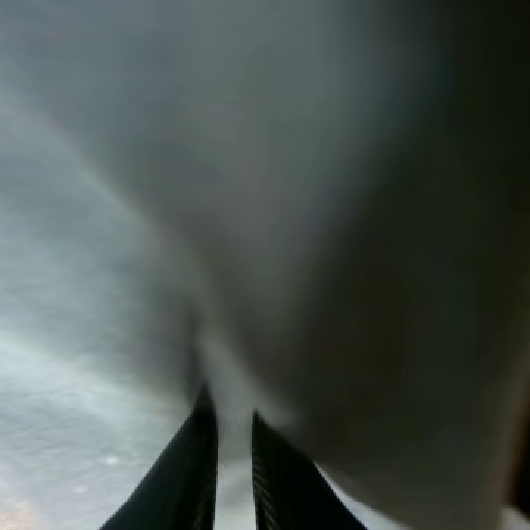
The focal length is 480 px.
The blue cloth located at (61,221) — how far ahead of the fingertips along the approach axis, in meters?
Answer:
0.014 meters
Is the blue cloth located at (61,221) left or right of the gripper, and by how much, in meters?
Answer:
left 0.033 meters
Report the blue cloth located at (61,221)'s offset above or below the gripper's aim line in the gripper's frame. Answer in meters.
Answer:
up 0.040 meters
